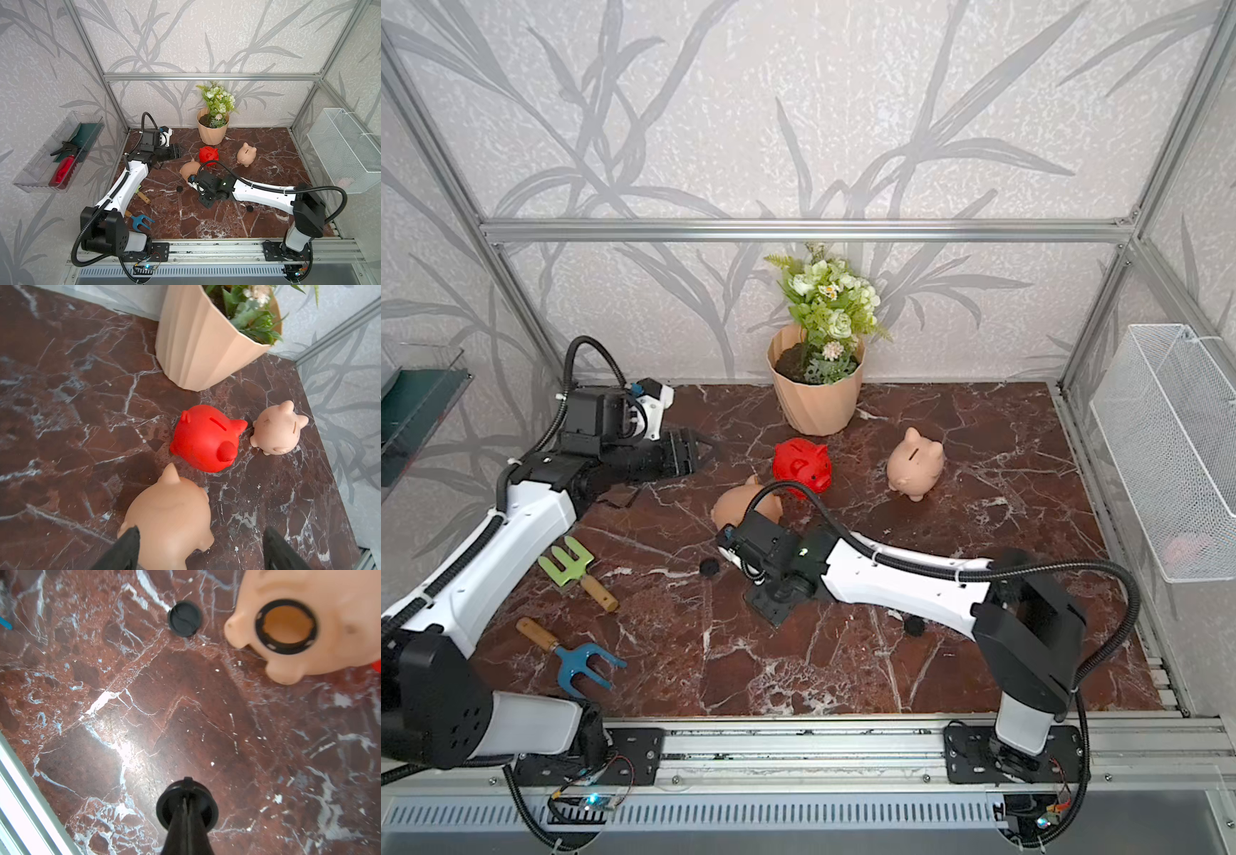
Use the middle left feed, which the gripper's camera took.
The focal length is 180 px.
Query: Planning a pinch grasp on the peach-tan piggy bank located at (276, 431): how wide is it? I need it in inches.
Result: 4.2
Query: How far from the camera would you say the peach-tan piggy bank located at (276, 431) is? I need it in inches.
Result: 15.7
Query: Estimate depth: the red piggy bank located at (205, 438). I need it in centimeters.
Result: 27.3
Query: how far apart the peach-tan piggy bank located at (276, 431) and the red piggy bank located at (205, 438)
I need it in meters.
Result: 0.208
